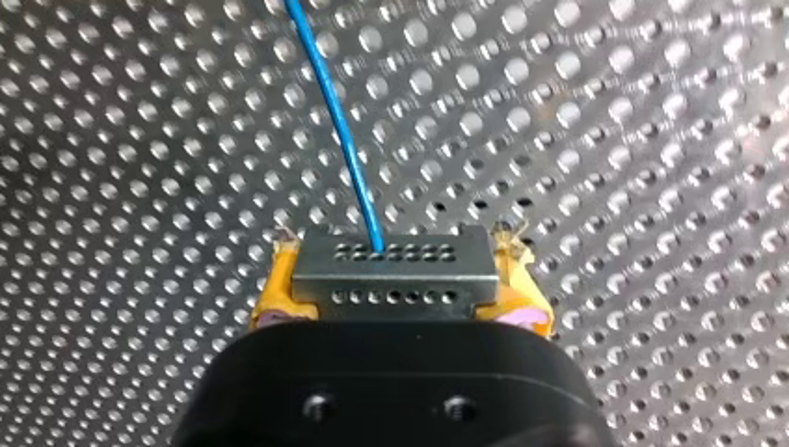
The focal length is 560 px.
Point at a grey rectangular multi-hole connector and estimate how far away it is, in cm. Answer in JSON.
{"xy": [428, 280], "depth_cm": 11.7}
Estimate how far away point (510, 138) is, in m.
0.242
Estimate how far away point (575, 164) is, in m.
0.241
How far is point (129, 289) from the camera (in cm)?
33.4
